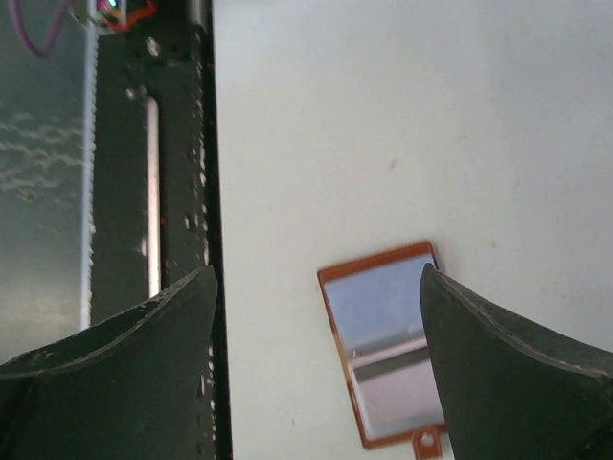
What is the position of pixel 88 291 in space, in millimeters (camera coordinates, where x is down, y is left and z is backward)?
(60, 211, -406)

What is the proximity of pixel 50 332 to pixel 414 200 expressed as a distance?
0.369 metres

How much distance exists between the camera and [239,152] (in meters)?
0.415

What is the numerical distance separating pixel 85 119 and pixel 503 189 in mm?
428

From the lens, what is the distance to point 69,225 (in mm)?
423

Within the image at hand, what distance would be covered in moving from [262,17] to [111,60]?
0.170 meters

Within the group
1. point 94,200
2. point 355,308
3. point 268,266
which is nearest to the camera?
point 355,308

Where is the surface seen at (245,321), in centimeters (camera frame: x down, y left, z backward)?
(8.4, 5.5, -38.2)

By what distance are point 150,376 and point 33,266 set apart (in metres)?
0.405

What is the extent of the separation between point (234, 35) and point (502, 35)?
27.4cm

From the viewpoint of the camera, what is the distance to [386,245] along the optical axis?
0.375 meters

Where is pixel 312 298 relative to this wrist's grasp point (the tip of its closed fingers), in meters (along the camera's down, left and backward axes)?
(0.045, -0.002, -0.227)

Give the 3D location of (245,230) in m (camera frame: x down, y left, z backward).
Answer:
(0.000, 0.058, -0.399)

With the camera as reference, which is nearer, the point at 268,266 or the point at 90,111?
the point at 268,266

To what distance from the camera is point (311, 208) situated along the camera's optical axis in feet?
1.289

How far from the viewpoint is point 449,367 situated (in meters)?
0.114

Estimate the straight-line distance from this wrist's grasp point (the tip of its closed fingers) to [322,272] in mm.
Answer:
218

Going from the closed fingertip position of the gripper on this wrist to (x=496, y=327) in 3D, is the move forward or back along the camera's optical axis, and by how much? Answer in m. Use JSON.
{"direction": "back", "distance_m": 0.060}

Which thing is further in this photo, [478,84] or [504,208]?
[478,84]

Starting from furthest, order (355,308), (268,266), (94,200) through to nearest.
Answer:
(94,200)
(268,266)
(355,308)

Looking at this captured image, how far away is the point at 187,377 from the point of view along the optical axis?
11.8 centimetres

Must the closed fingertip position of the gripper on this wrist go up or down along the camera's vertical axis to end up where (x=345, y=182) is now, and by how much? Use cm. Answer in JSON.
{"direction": "up", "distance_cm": 6.2}

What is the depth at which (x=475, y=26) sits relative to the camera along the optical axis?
15.88 inches

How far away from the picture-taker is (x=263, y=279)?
38.7 cm

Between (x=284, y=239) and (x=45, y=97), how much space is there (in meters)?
0.313

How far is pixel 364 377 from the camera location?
34.2cm

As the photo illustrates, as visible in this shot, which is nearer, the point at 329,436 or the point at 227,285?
the point at 329,436
